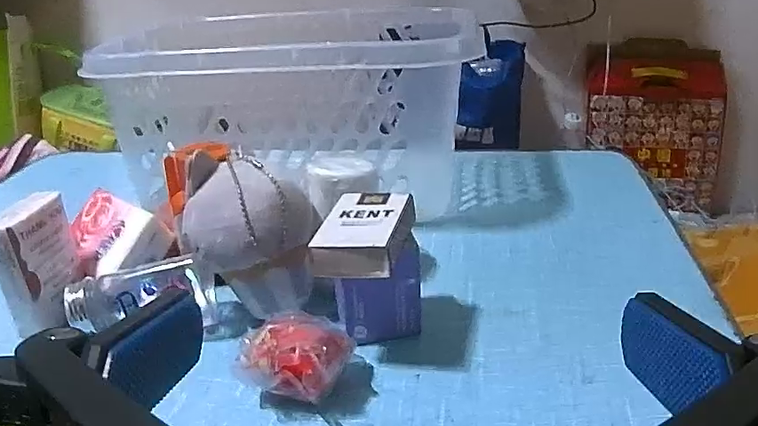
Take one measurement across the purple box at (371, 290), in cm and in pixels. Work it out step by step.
Physical size ≈ 4.1 cm
Endpoints: (336, 296), (419, 284)
Size in the image = √((419 − 336)² + (296 − 284)²) = 84 px
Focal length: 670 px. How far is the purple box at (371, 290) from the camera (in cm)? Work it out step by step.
Distance from the camera = focal length × physical size ÷ size in the image = 670 × 4.1 ÷ 84 = 32.7 cm
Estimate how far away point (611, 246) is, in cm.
40.5
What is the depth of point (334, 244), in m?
0.279
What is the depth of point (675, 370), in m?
0.105
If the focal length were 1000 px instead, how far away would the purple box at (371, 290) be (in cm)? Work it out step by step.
Distance from the camera = focal length × physical size ÷ size in the image = 1000 × 4.1 ÷ 84 = 48.8 cm
